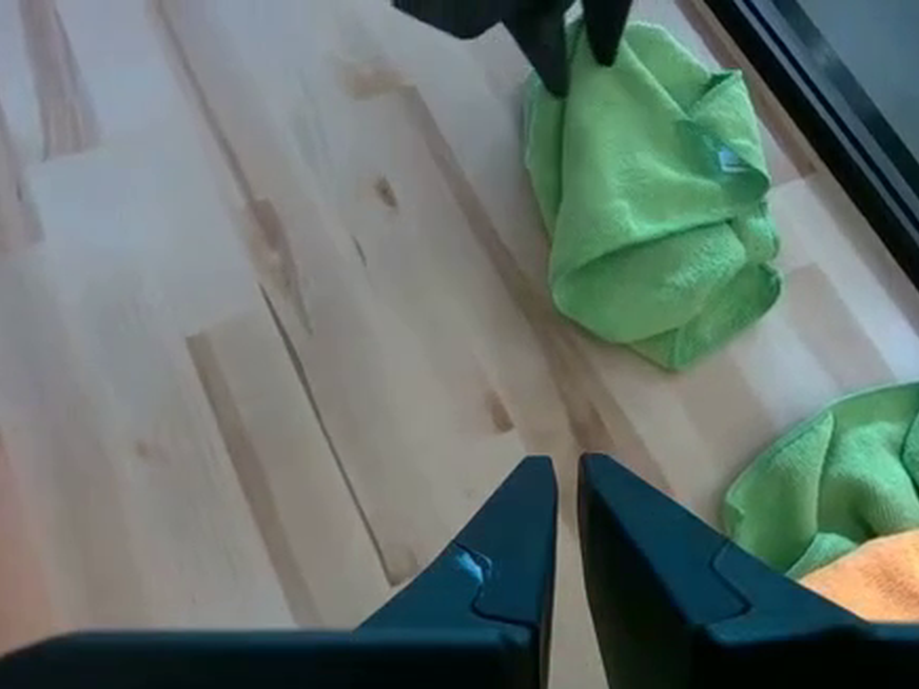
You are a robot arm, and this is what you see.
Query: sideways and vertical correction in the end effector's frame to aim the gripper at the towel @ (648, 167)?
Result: Right by 6.0 cm / up by 3.2 cm
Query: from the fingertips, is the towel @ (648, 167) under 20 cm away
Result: Nope
